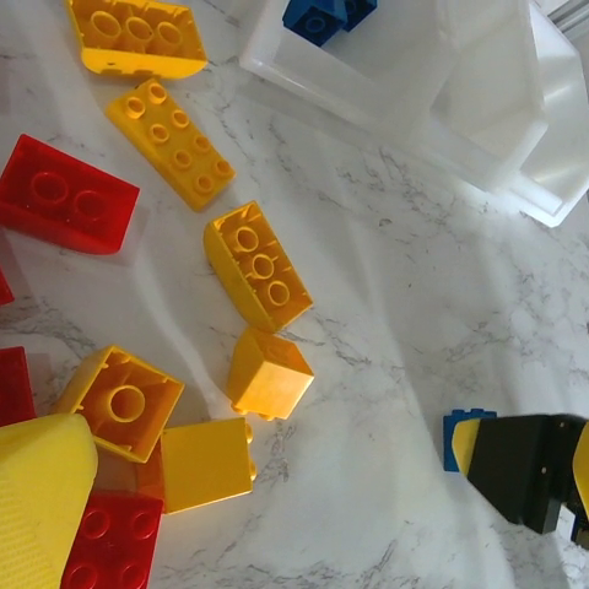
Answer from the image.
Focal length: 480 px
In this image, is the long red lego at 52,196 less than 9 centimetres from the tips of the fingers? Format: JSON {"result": false}
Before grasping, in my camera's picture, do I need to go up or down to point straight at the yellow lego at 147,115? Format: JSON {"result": "up"}
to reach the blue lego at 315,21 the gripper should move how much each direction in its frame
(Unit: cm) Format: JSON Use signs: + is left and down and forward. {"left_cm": 1.6, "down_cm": -7.3, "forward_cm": 30.7}
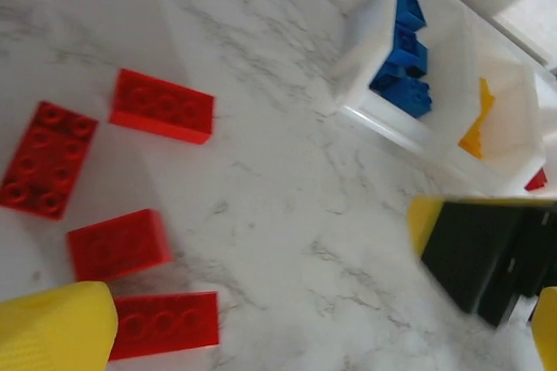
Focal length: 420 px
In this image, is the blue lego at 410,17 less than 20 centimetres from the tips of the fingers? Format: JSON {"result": false}
